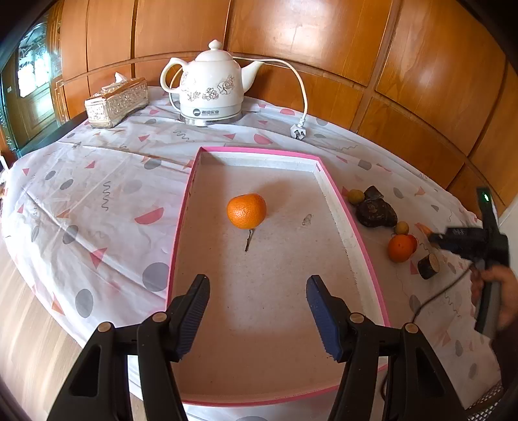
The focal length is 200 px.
1. width of the orange at 247,209 (cm)? Answer in a sentence.
The span of the orange at 247,209 from edge to edge is 4.0 cm.
2. Let me check the distance from the tissue box at 106,107 to the white kettle at 213,86. Report lengths in cm. Answer in a sentence.
A straight line from the tissue box at 106,107 to the white kettle at 213,86 would be 28.5 cm long.
3. Which of the pink-rimmed box at 258,350 and the white kettle at 213,86 is at the greater distance from the camera? Answer in a sentence.
Of the pair the pink-rimmed box at 258,350 and the white kettle at 213,86, the one farther out is the white kettle.
4. What depth does the camera see the orange at 247,209 at (cm)? Tell me briefly.
The orange at 247,209 sits 19.4 cm from the camera.
5. Could you estimate how far the tissue box at 106,107 is from the camera (cm)? Answer in a sentence.
The photo places the tissue box at 106,107 at a depth of 32.1 cm.
